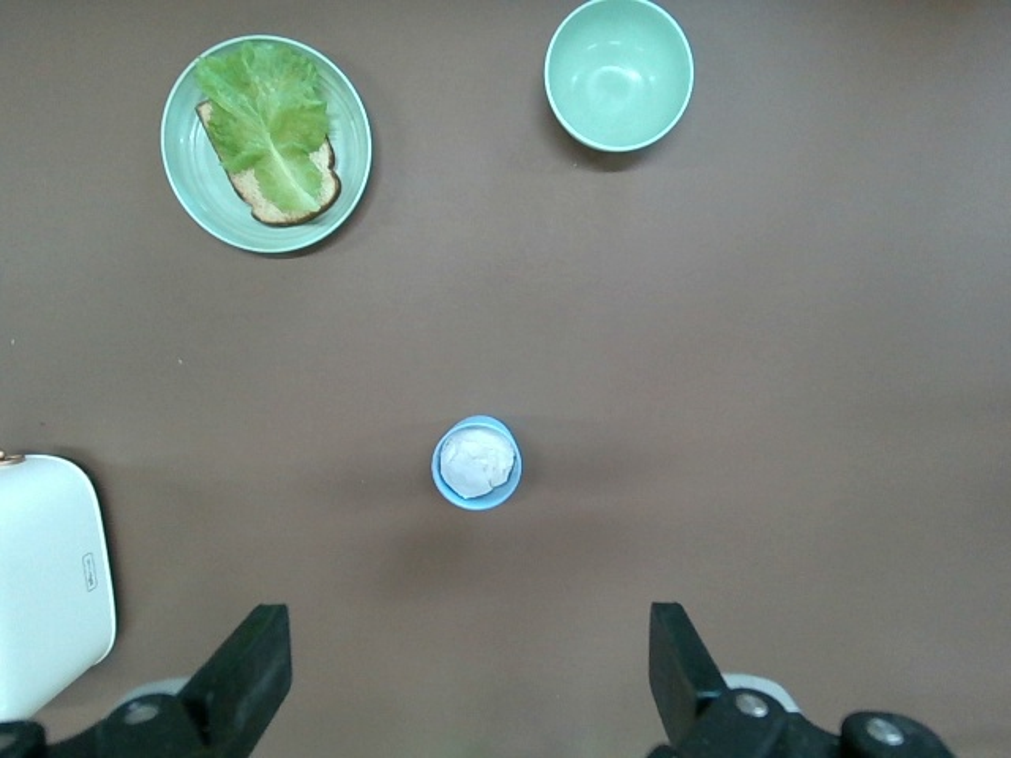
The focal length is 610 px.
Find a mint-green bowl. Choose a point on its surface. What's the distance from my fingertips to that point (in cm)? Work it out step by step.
Where the fingertips would meet: pixel (472, 617), depth ≈ 16.4 cm
Mint-green bowl: pixel (618, 75), depth ≈ 57.7 cm
Ahead = object depth - fingertip depth = 57.7 - 16.4 = 41.3 cm
Right of the fingertips ≈ 11.3 cm
Down from the fingertips ≈ -35.7 cm
Total distance = sqrt(ahead^2 + right^2 + down^2) = sqrt(41.3^2 + 11.3^2 + (-35.7)^2) = 55.7 cm
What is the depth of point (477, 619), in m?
0.665
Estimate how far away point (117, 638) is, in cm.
66.5
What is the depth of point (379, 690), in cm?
67.5
